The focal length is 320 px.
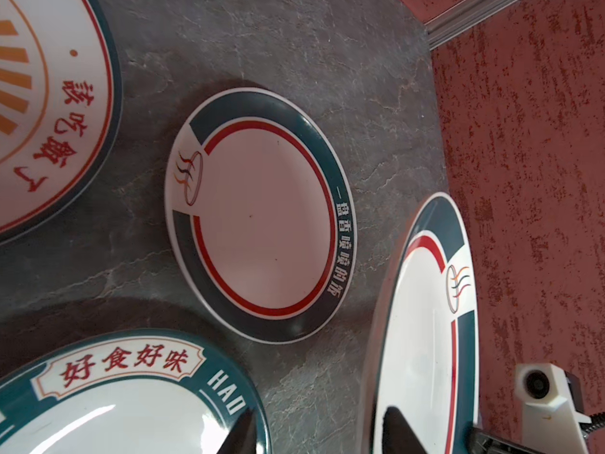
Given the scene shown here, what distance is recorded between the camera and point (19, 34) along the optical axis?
17.0cm

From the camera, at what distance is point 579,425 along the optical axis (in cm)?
24.4

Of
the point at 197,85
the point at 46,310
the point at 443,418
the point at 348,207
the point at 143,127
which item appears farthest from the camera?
the point at 348,207

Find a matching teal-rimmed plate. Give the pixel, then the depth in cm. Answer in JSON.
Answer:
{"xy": [262, 214], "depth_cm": 25.9}

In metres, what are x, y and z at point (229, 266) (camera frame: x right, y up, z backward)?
(-0.051, -0.027, -0.231)

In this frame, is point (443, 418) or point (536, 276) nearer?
point (443, 418)

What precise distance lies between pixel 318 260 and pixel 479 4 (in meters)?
0.57

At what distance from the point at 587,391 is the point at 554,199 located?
0.939 feet

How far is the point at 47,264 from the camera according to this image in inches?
6.54

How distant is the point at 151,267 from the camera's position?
0.655 feet

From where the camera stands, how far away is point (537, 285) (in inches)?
20.57

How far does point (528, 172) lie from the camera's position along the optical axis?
0.54 m

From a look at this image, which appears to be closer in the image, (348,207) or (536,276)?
(348,207)

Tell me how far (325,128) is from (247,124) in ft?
0.35

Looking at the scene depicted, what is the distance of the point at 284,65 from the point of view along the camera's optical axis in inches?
12.24

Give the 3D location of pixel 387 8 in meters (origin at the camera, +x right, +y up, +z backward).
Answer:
(0.125, 0.297, -0.481)

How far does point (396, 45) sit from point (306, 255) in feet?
1.21

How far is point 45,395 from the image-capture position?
0.475 ft
